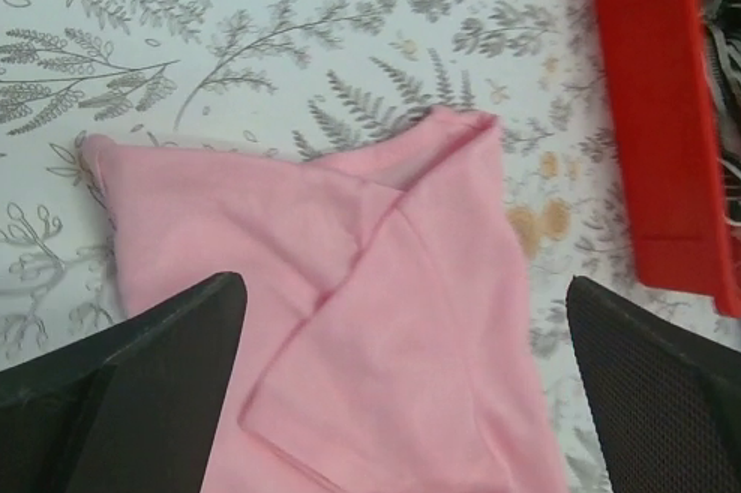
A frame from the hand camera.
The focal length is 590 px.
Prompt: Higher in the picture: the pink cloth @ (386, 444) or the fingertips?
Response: The fingertips

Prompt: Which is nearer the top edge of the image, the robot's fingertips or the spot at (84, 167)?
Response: The spot at (84, 167)

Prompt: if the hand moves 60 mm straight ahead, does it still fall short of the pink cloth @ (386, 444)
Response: No

